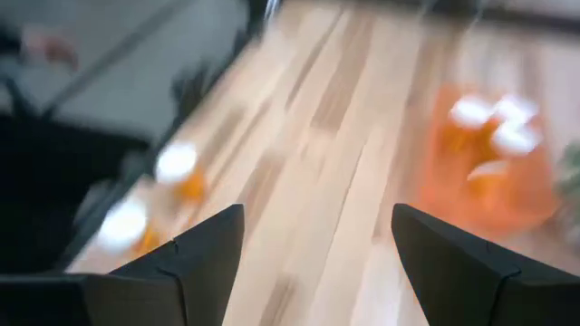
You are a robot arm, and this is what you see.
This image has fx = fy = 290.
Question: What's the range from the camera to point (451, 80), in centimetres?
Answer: 51.8 cm

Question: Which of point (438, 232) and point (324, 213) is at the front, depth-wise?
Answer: point (438, 232)

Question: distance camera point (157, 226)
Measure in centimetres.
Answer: 37.1 cm

